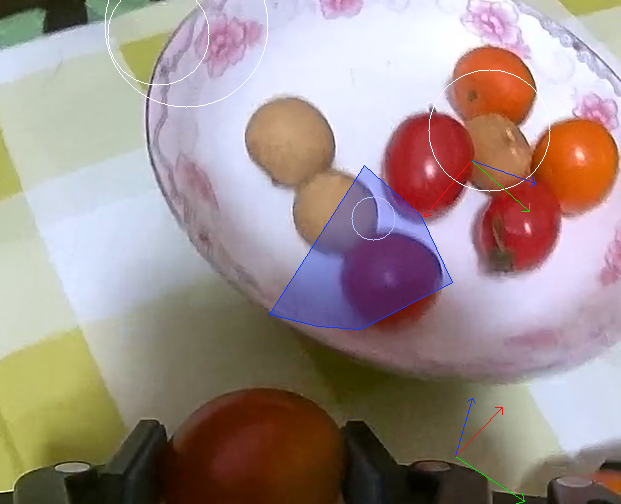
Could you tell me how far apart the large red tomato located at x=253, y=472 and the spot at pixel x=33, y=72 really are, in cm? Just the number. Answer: 19.1
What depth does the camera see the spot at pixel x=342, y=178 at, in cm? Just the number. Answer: 19.1
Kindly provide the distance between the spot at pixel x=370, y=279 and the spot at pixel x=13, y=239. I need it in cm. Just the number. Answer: 11.5
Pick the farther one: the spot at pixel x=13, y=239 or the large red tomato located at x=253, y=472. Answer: spot at pixel x=13, y=239
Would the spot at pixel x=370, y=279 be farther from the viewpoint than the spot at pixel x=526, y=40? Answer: No.
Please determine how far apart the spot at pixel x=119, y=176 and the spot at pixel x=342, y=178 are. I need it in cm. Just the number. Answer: 7.9
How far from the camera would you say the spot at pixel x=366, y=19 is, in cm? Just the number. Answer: 25.8
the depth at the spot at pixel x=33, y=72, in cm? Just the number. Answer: 23.6
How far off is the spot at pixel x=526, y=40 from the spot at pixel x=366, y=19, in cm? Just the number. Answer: 6.8
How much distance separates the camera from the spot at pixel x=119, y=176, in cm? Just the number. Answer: 21.6
